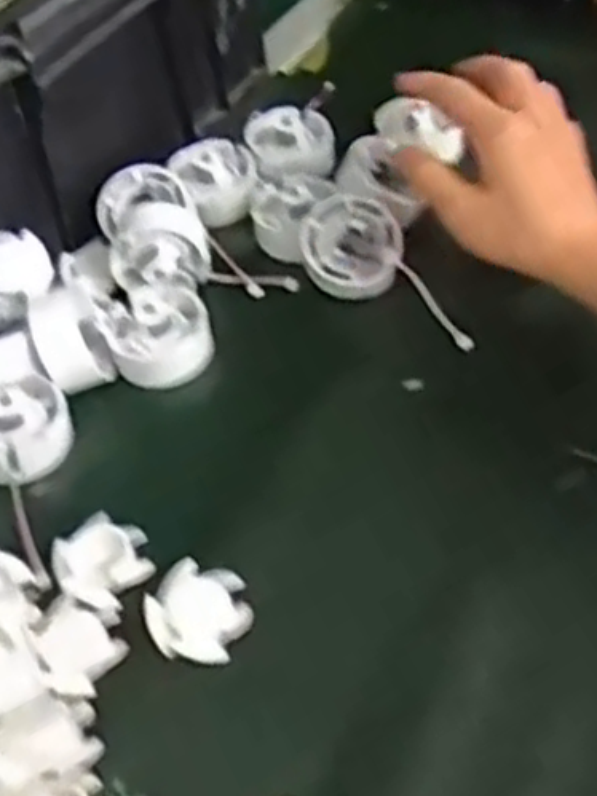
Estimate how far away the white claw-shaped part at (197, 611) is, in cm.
44.6
